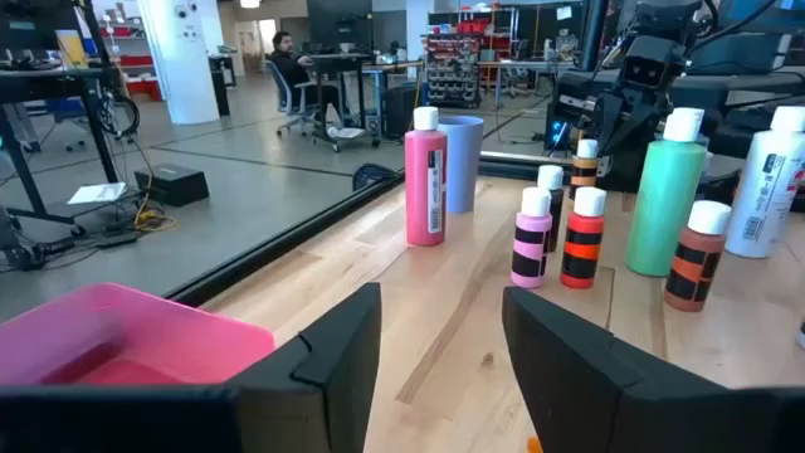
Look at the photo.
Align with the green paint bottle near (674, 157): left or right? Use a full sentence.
In the photo, the green paint bottle near (674, 157) is found to the right of the gripper.
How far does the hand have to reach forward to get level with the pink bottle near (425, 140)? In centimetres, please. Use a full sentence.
To be level with the pink bottle near (425, 140), the gripper must still advance 35.7 cm.
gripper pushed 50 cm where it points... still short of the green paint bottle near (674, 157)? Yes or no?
no
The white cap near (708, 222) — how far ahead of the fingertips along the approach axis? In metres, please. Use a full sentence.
The white cap near (708, 222) lies ahead of the gripper tips, along the gripper axis, by 0.224 m.
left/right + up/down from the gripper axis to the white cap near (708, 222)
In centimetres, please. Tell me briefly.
Shift 24.2 cm right and 5.3 cm down.
